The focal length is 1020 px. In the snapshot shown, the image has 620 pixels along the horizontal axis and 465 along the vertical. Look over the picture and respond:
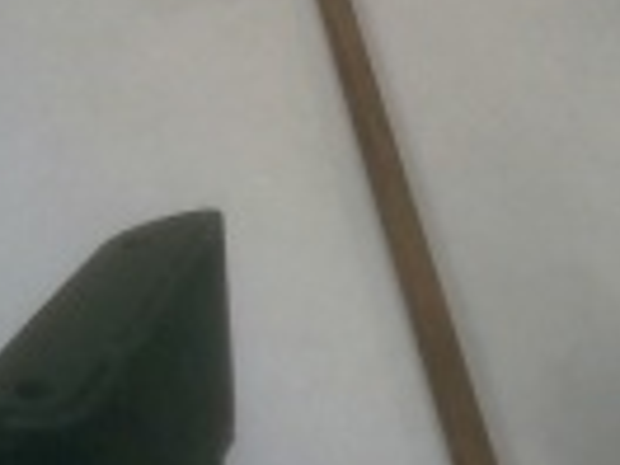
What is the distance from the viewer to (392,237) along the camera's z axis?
15.8 centimetres

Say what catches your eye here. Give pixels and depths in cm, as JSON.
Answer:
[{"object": "loose chopstick", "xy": [406, 227], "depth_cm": 15.8}]

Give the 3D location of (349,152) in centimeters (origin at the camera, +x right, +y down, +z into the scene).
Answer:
(0.7, -1.3, 16.5)

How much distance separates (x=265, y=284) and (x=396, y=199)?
25mm

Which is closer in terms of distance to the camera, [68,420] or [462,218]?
[68,420]

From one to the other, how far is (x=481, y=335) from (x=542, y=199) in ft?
0.076

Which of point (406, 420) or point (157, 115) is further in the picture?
point (157, 115)

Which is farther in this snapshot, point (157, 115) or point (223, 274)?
point (157, 115)

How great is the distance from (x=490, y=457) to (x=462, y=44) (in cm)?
6.6

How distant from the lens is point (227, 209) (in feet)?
0.549

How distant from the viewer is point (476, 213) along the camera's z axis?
0.516 feet

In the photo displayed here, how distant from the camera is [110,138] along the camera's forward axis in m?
0.175

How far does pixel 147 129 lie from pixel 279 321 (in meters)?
0.040

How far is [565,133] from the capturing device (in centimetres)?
15.7

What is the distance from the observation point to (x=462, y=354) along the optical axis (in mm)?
152

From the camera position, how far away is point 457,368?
5.94 inches

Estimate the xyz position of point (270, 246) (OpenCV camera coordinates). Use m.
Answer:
(-0.006, 0.002, 0.164)

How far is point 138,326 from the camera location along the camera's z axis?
0.079m
